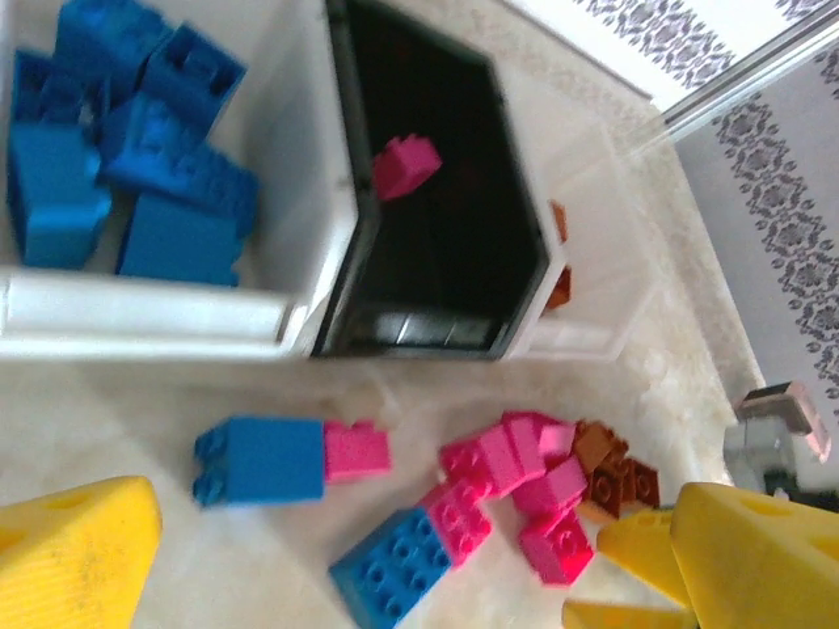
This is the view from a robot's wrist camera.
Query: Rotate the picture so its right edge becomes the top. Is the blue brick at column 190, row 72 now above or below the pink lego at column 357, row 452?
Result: below
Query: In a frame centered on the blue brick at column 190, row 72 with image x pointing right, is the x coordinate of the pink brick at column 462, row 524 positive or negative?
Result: positive
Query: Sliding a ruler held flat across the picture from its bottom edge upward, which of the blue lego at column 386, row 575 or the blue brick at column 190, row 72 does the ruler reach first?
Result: the blue lego
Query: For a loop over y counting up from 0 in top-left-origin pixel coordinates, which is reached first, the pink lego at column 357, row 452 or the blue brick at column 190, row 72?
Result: the blue brick
